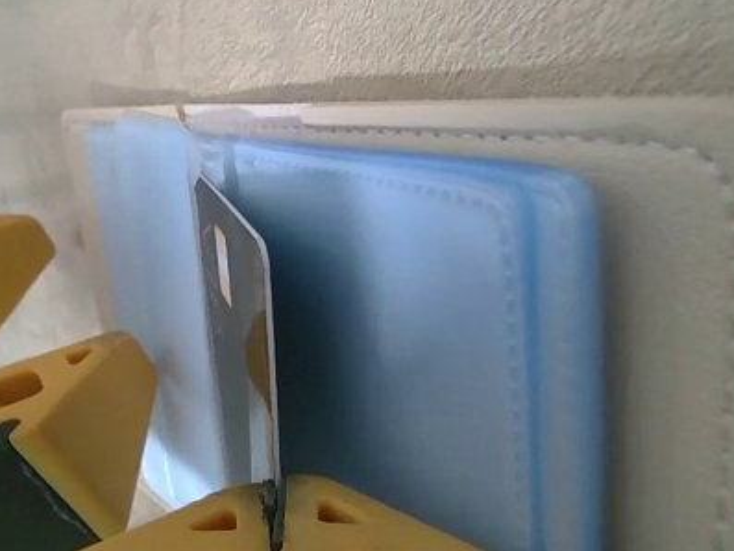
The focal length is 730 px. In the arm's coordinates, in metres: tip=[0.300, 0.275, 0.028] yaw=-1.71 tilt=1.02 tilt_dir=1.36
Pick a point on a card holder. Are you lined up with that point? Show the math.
Card holder: at (699, 368)
Spot straight below the gripper: (372, 475)
Gap right in the image ≈ 0.036 m
Gap up in the image ≈ 0.035 m
Image right, in the arm's axes = (cos(yaw), sin(yaw)) = (cos(-1.71), sin(-1.71)) = (-0.139, -0.990)
Image up, in the arm's axes = (-sin(yaw), cos(yaw)) = (0.990, -0.139)
Move = gap right × image right + gap up × image up = 0.036 × (-0.139, -0.990) + 0.035 × (0.990, -0.139) = (0.030, -0.041) m
New position = tip + move = (0.300, 0.275) + (0.030, -0.041) = (0.330, 0.234) m
Length of the move = √(0.030² + (-0.041)²) = 0.051 m
Lined up (within 0.02 m)? 0.051 ≥ 0.02, so no
